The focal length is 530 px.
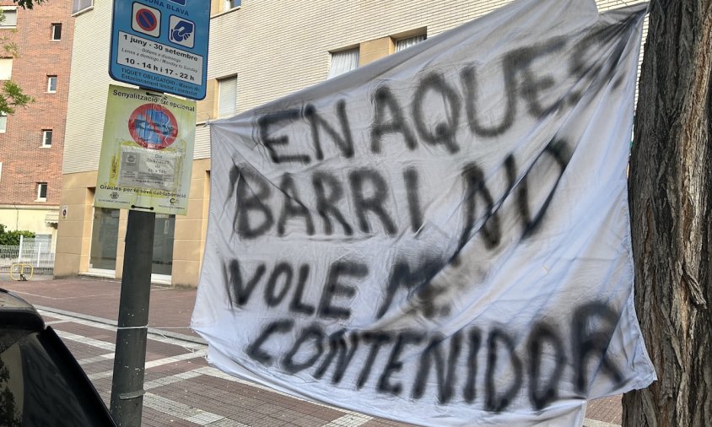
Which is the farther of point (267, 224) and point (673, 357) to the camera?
point (267, 224)

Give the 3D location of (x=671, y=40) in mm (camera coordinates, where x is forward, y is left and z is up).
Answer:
(2020, -1211, 665)

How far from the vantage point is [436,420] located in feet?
7.11

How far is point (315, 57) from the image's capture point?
44.0 feet

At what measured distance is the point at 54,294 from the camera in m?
14.4

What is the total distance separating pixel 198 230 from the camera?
15617 mm

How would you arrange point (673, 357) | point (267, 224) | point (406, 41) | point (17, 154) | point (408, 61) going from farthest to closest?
point (17, 154) > point (406, 41) > point (267, 224) > point (408, 61) > point (673, 357)

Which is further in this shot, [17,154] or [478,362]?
[17,154]

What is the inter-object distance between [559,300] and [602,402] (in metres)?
3.87

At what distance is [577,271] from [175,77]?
2.46m

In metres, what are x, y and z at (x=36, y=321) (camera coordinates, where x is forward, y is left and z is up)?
(1.70, 1.03, -0.35)

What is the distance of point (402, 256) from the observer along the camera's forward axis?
253 centimetres

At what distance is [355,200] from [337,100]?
573 millimetres

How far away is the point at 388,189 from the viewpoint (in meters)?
2.62

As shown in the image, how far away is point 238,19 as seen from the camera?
15422 mm

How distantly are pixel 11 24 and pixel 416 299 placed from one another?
39.7 metres

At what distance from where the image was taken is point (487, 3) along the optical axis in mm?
10477

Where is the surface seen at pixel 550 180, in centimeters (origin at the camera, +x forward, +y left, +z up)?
(219, -81, 14)

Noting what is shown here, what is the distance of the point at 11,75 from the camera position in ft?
106

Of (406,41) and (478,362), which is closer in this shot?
(478,362)

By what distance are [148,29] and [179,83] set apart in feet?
1.08

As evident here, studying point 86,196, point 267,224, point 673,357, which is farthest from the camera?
point 86,196

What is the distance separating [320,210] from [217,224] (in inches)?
34.7
